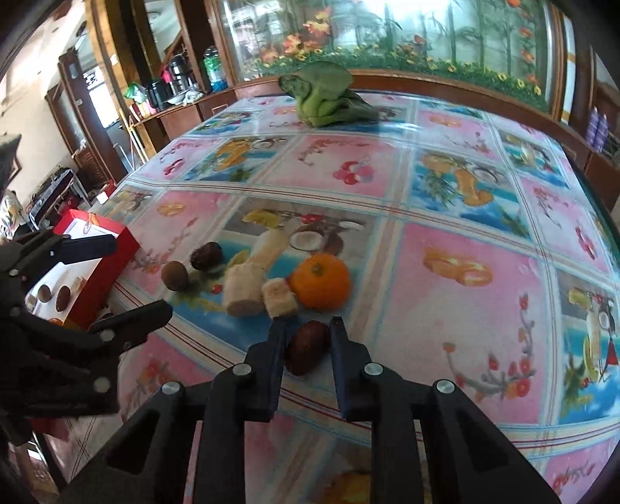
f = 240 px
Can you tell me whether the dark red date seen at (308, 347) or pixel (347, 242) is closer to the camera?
dark red date seen at (308, 347)
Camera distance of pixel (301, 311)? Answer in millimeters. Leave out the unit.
136
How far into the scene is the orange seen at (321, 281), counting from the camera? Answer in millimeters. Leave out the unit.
119
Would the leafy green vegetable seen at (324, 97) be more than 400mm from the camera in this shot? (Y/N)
N
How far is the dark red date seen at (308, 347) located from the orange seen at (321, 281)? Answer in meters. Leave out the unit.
0.033
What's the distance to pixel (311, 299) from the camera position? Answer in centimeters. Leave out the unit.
12.0
